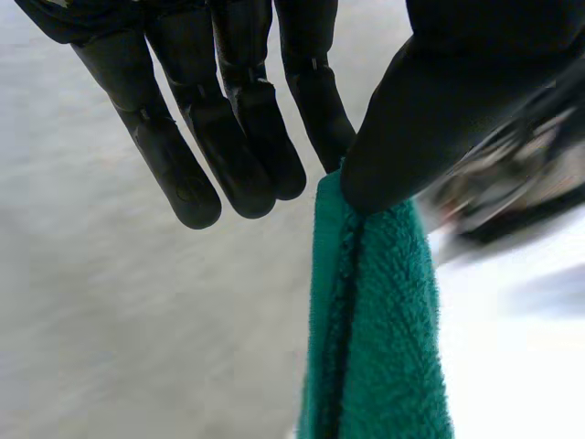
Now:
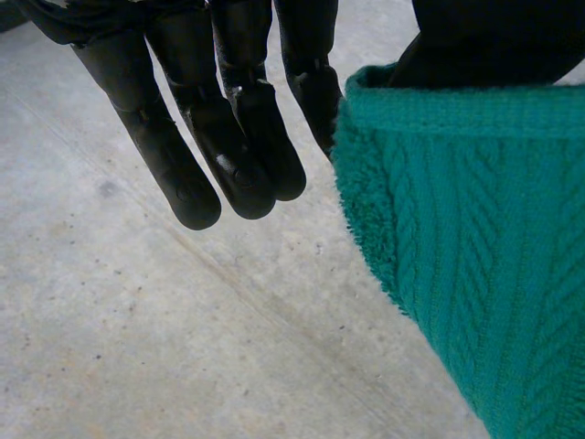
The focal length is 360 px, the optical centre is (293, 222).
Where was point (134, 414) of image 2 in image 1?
out of view
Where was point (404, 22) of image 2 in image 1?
out of view
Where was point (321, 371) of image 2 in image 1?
[91, 293]
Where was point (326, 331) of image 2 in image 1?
[111, 247]
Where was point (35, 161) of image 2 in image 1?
out of view
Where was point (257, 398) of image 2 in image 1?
out of view
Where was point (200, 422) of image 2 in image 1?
out of view
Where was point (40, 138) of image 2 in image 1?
out of view
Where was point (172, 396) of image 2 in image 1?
out of view
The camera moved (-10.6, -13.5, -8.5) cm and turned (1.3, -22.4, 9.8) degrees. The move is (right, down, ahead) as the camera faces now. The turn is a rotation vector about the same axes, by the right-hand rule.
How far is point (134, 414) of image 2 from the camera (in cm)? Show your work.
Match in image 1: out of view, so can't triangulate
Estimated depth: about 62.7 cm
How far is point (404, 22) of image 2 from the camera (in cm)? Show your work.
Match in image 1: out of view, so can't triangulate
Estimated depth: about 117.6 cm
